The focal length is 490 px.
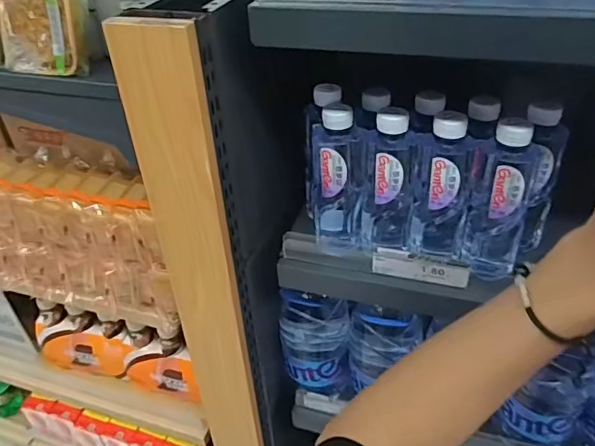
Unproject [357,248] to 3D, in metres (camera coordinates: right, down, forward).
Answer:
(0.070, 0.028, 0.583)

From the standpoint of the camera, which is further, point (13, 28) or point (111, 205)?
point (111, 205)

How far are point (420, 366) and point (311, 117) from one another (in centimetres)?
31.0

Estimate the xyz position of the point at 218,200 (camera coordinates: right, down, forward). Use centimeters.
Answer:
(-8.0, -2.5, 49.9)

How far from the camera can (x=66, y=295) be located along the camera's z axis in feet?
2.33

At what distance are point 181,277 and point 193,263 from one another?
33 mm

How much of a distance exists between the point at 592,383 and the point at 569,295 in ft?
1.45

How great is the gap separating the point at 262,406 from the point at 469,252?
395mm

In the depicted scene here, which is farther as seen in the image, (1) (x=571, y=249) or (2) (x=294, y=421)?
(2) (x=294, y=421)

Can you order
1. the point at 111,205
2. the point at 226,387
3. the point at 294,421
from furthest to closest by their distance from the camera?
the point at 294,421, the point at 226,387, the point at 111,205

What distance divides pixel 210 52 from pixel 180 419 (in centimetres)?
67.9

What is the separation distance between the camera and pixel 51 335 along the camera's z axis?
892 mm

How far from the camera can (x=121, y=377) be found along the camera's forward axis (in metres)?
0.89

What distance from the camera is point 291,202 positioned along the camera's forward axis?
66.6 centimetres

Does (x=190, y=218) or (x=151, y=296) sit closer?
(x=190, y=218)

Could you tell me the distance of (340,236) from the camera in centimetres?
59.7

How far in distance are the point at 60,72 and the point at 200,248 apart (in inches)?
9.22

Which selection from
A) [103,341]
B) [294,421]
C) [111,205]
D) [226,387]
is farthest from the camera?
[103,341]

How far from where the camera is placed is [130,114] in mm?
455

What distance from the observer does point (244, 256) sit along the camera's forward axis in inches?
23.05

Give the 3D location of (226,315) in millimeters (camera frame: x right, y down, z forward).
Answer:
(-84, 107, 601)

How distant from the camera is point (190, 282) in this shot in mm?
583

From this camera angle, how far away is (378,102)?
53.6cm
